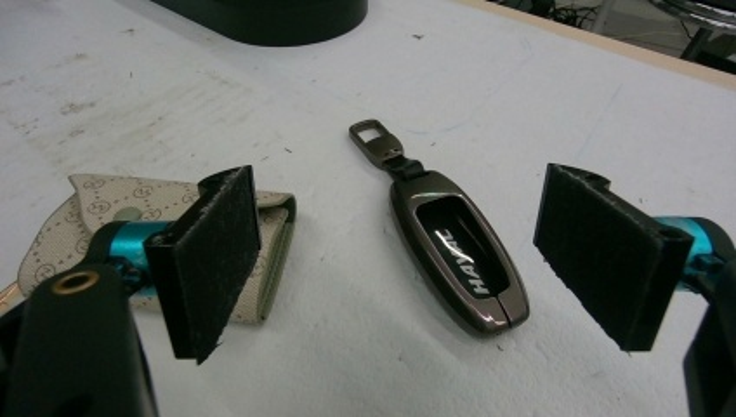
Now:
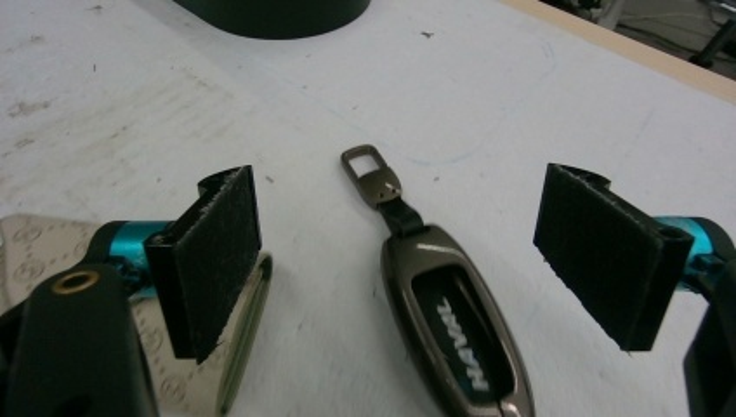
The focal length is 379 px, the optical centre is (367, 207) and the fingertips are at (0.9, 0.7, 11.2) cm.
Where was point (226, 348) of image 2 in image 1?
[261, 266]
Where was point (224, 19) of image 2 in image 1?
[241, 33]
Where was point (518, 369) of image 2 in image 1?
[513, 275]
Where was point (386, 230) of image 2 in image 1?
[392, 181]
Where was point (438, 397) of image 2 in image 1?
[446, 300]
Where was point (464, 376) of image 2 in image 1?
[467, 283]
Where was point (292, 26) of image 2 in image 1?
[299, 36]
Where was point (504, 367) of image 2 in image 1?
[500, 275]
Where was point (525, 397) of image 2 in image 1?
[520, 294]
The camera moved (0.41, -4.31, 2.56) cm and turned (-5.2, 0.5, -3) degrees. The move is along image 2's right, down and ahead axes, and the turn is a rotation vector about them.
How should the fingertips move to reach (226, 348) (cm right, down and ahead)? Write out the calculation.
In image 1: (261, 266)
Lens distortion: small
Corrected for the turn = (261, 266) rotated by (5.2, -0.5, 3) degrees = (256, 226)
Parallax in y = 226 - 348 = -122 px
Pixels from centre = 226 - 207 = 19 px
Depth = (focal length * move down - pixels from centre * move ahead) / parallax = (379 * (-4.31) - 19 * 2.56) / (-122) = (-1633.49 - 48.64) / (-122) = -1682.13 / (-122) = 13.8 cm
Right of the camera = (x - centre x) * depth / focal length = (226 - 367) * 13.8 / 379 = -5.1 cm
Down from the camera = (y - centre y) * depth / focal length = (348 - 207) * 13.8 / 379 = 5.1 cm
From the fingertips = (right, down, depth) - fingertips = (-5.1, 5.1, 13.8) - (0.9, 0.7, 11.2) = (-6.0, 4.4, 2.6) cm
Would closing now pinch that exact spot? no
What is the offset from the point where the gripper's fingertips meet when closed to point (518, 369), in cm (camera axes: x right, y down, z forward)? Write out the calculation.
In image 1: (513, 275)
Lens distortion: small
Corrected for the turn = (513, 275) rotated by (5.2, -0.5, 3) degrees = (505, 247)
Parallax in y = 247 - 369 = -122 px
Pixels from centre = 247 - 207 = 40 px
Depth = (focal length * move down - pixels from centre * move ahead) / parallax = (379 * (-4.31) - 40 * 2.56) / (-122) = (-1633.49 - 102.4) / (-122) = -1735.89 / (-122) = 14.2 cm
Right of the camera = (x - centre x) * depth / focal length = (518 - 367) * 14.2 / 379 = 5.7 cm
Down from the camera = (y - centre y) * depth / focal length = (369 - 207) * 14.2 / 379 = 6.1 cm
From the fingertips = (right, down, depth) - fingertips = (5.7, 6.1, 14.2) - (0.9, 0.7, 11.2) = (4.8, 5.4, 3.0) cm
Would closing now pinch that exact spot? no
